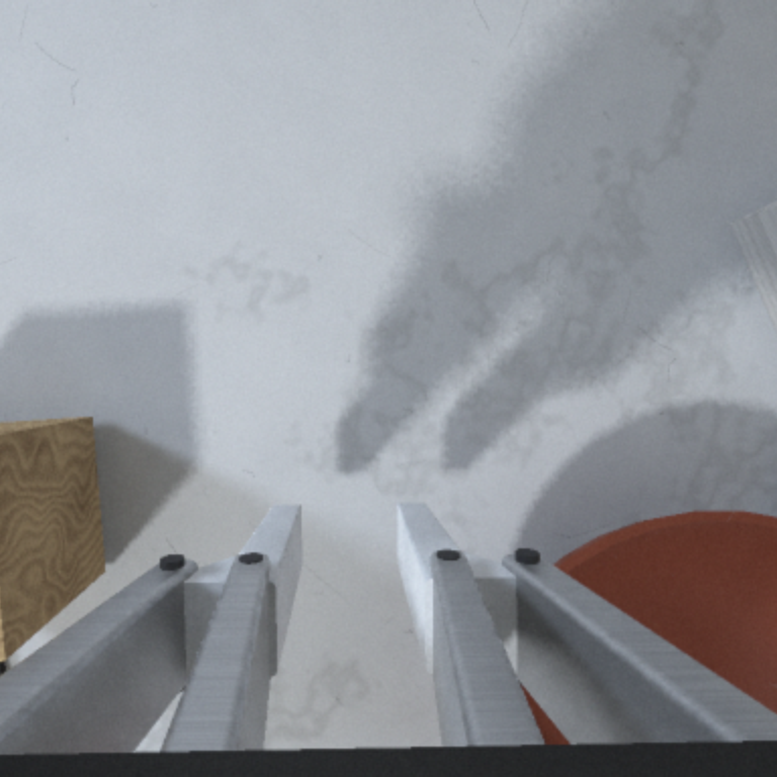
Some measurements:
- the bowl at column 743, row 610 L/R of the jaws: right
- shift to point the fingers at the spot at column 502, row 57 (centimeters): right by 5 / up by 15
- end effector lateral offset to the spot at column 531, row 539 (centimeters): right by 6
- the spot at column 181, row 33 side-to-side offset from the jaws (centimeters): left by 6
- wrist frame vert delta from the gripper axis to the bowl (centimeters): down by 4
